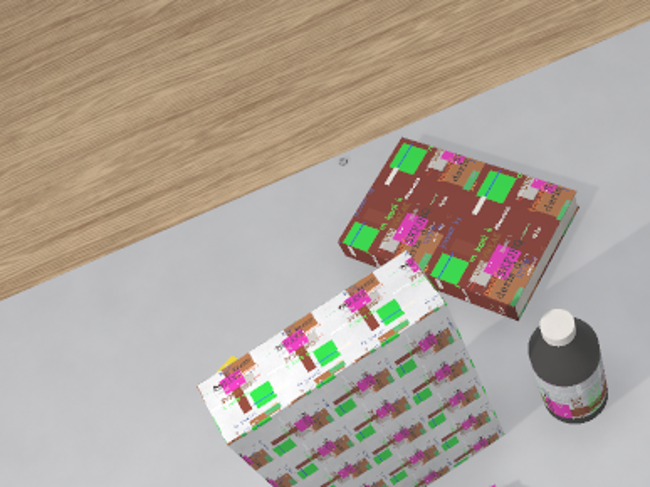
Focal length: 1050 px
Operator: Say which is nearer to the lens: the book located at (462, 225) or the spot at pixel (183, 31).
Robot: The book located at (462, 225).
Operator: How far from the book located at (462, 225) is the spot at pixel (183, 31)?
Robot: About 1.456 meters.
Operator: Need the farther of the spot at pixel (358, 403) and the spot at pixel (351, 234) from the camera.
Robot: The spot at pixel (351, 234).
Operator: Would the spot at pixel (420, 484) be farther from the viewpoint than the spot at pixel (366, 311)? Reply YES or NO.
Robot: YES.
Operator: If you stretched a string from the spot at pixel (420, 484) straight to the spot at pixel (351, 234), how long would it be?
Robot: About 0.297 meters.
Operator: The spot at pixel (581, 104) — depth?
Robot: About 1.199 meters.
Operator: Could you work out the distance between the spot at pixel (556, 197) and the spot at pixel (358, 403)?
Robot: About 0.390 meters.
